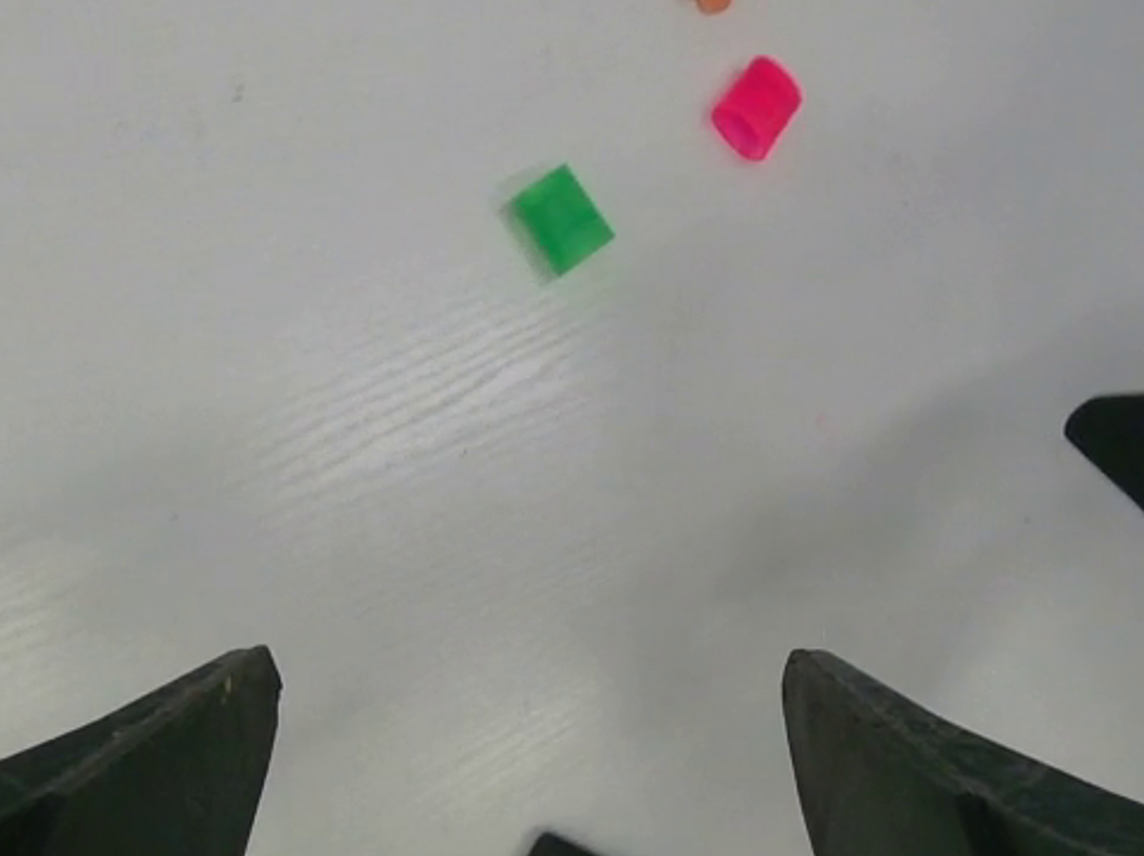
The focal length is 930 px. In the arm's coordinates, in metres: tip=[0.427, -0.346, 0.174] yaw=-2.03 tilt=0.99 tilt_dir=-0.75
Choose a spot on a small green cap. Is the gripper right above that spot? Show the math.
Small green cap: pixel (567, 229)
Where the gripper would land: (342, 632)
Error right in the picture ≈ 0.071 m
Error up in the picture ≈ 0.136 m
Picture right, in the arm's axes = (cos(yaw), sin(yaw)) = (cos(-2.03), sin(-2.03)) = (-0.443, -0.896)
Picture up, in the arm's axes = (-sin(yaw), cos(yaw)) = (0.896, -0.443)
Move = error right × picture right + error up × picture up = 0.071 × (-0.443, -0.896) + 0.136 × (0.896, -0.443) = (0.090, -0.124) m
New position = tip + move = (0.427, -0.346) + (0.090, -0.124) = (0.517, -0.470) m
Length of the move = √(0.090² + (-0.124)²) = 0.153 m
Lined up (within 0.02 m)? 0.153 ≥ 0.02, so no
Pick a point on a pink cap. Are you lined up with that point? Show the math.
Pink cap: pixel (757, 108)
Where the gripper would land: (342, 632)
Error right in the picture ≈ 0.148 m
Error up in the picture ≈ 0.193 m
Picture right, in the arm's axes = (cos(yaw), sin(yaw)) = (cos(-2.03), sin(-2.03)) = (-0.443, -0.896)
Picture up, in the arm's axes = (-sin(yaw), cos(yaw)) = (0.896, -0.443)
Move = error right × picture right + error up × picture up = 0.148 × (-0.443, -0.896) + 0.193 × (0.896, -0.443) = (0.107, -0.218) m
New position = tip + move = (0.427, -0.346) + (0.107, -0.218) = (0.534, -0.564) m
Length of the move = √(0.107² + (-0.218)²) = 0.243 m
Lined up (within 0.02 m)? 0.243 ≥ 0.02, so no
